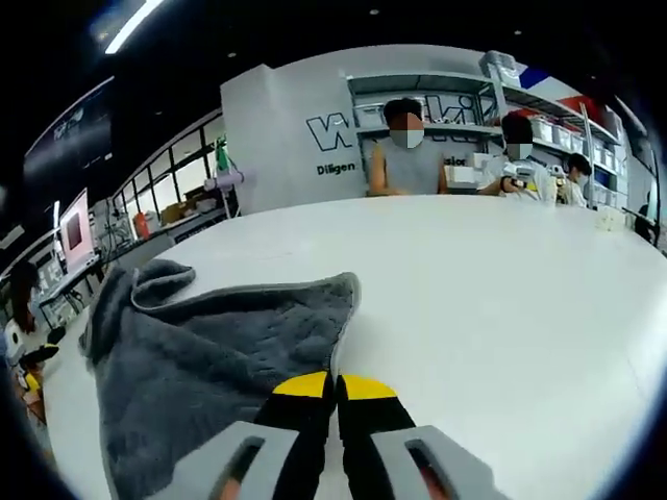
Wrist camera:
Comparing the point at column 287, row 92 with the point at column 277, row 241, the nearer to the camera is the point at column 277, row 241.
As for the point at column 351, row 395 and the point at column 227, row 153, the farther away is the point at column 227, row 153.
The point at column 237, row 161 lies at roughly 2.41 m from the camera.
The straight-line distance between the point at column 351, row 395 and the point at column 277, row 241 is 0.47 m.
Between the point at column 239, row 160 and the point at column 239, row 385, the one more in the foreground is the point at column 239, row 385.
